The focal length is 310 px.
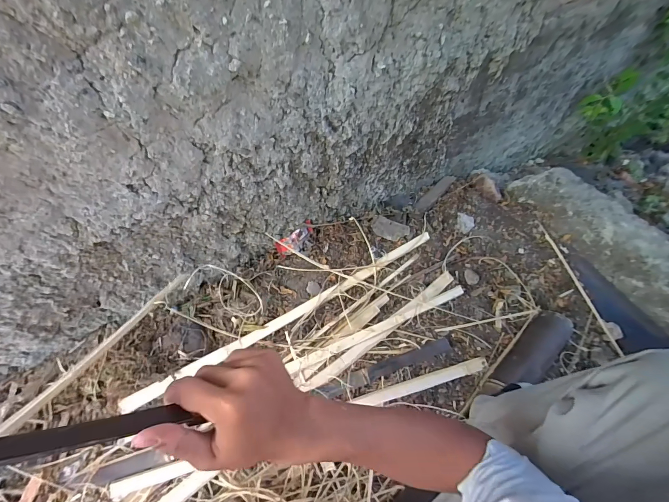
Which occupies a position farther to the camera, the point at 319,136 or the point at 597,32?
the point at 597,32

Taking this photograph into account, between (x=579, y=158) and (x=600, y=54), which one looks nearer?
(x=600, y=54)

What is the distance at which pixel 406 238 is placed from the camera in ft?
3.04

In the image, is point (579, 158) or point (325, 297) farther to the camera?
point (579, 158)

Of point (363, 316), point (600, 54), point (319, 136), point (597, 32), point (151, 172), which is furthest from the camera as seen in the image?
point (600, 54)

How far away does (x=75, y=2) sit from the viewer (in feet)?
1.23

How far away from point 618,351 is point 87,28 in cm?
125.8

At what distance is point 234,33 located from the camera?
48.3 centimetres

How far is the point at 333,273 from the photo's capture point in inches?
34.29

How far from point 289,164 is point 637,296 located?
0.97 metres

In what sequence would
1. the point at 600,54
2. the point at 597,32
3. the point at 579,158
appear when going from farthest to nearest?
the point at 579,158 → the point at 600,54 → the point at 597,32

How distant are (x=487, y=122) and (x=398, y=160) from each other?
1.255ft

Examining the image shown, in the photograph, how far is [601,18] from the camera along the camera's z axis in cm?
95.2

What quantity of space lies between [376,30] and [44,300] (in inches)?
33.68

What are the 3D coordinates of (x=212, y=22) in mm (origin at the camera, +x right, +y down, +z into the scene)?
(-180, -339, 459)

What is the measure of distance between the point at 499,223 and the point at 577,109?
75.1 centimetres

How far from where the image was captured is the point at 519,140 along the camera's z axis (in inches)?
48.23

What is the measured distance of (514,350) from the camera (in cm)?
77.5

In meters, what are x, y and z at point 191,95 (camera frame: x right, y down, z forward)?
(-0.233, -0.254, 0.505)

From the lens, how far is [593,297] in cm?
87.2

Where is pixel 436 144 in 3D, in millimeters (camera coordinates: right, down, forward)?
(316, -327, 958)

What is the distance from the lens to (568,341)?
0.81 metres

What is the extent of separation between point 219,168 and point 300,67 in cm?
25.0
